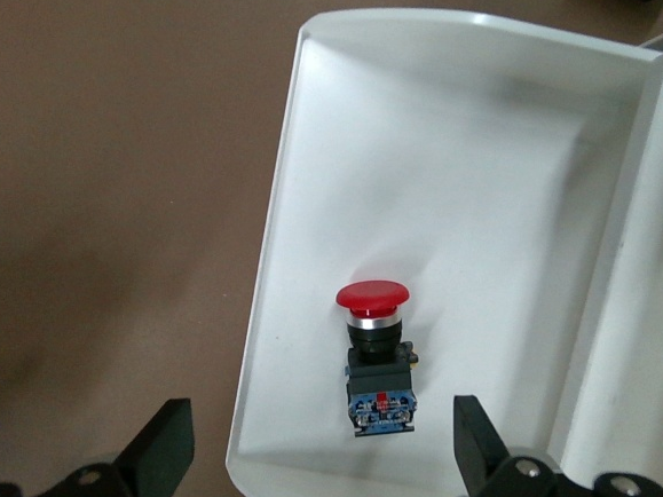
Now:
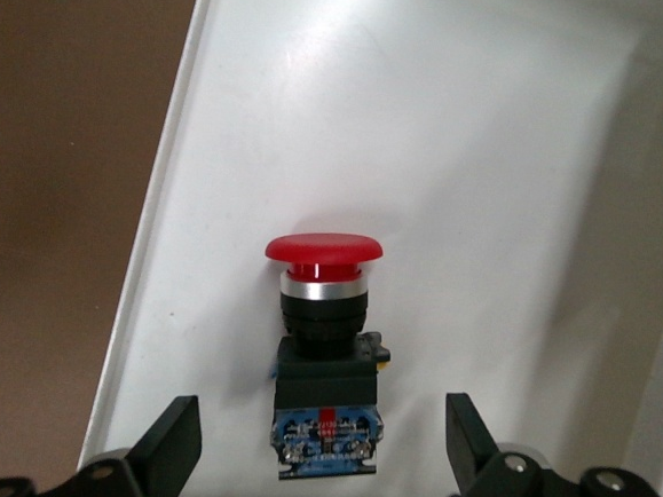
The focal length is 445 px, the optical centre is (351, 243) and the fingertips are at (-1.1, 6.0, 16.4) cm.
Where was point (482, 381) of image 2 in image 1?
[483, 372]
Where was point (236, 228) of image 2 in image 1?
[314, 280]
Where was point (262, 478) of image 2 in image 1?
[344, 436]
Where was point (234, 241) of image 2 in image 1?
[313, 288]
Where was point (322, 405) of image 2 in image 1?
[378, 391]
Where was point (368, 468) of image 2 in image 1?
[409, 428]
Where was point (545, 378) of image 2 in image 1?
[526, 369]
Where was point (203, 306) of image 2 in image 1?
[296, 330]
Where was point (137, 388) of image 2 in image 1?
[260, 386]
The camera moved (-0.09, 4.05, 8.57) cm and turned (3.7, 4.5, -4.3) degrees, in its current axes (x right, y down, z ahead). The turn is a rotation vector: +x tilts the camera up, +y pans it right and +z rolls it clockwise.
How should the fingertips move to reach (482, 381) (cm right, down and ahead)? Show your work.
Same point in image 1: (483, 372)
Lens distortion: small
With the camera's turn undone = (483, 372) rotated by (-3.7, -4.5, 4.3) degrees = (437, 409)
Disparity in x = 437 - 482 = -45 px
Pixels from centre = 437 - 351 = 86 px
Depth = (focal length * move right - pixels from centre * move ahead) / disparity = (445 * (-0.09) - 86 * 8.57) / (-45) = (-40.05 - 737.02) / (-45) = -777.07 / (-45) = 17.3 cm
Right of the camera = (x - centre x) * depth / focal length = (482 - 351) * 17.3 / 445 = 5.1 cm
Down from the camera = (y - centre y) * depth / focal length = (381 - 243) * 17.3 / 445 = 5.4 cm
Offset = (right, down, depth) - fingertips = (5.1, 5.4, 17.3) - (-1.1, 6.0, 16.4) = (6.2, -0.6, 0.9) cm
Between the fingers? no
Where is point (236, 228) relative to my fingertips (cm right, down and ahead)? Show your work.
Same point in image 1: (314, 280)
Lens distortion: small
With the camera's turn undone = (314, 280) rotated by (-3.7, -4.5, 4.3) degrees = (274, 305)
Disparity in y = 305 - 228 = 77 px
Pixels from centre = 305 - 243 = 62 px
Depth = (focal length * move down - pixels from centre * move ahead) / disparity = (445 * 4.05 - 62 * 8.57) / 77 = (1802.25 - 531.34) / 77 = 1270.91 / 77 = 16.5 cm
Right of the camera = (x - centre x) * depth / focal length = (236 - 351) * 16.5 / 445 = -4.3 cm
Down from the camera = (y - centre y) * depth / focal length = (228 - 243) * 16.5 / 445 = -0.6 cm
Offset = (right, down, depth) - fingertips = (-4.3, -0.6, 16.5) - (-1.1, 6.0, 16.4) = (-3.2, -6.6, 0.1) cm
Between the fingers? no
